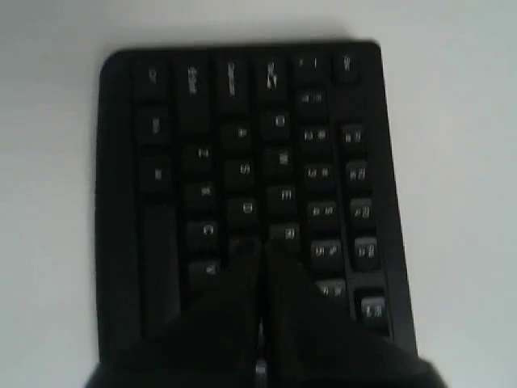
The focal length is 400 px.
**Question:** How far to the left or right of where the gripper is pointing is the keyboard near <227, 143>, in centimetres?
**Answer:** I'd say 1.5 cm to the left.

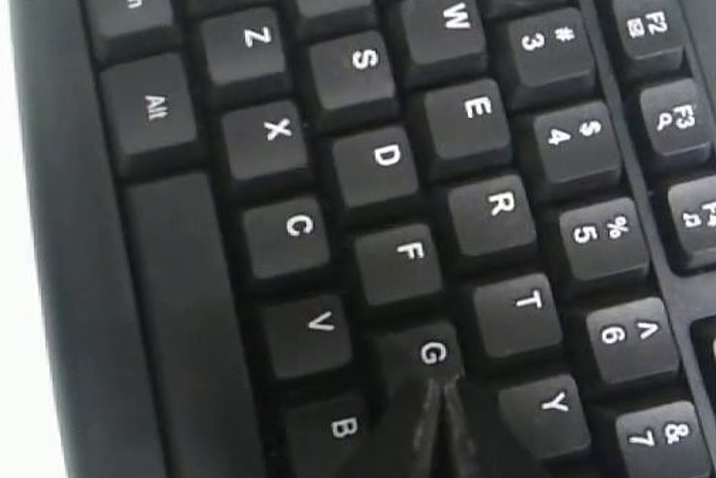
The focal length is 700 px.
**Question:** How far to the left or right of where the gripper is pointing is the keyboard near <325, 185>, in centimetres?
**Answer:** I'd say 2.1 cm to the left.

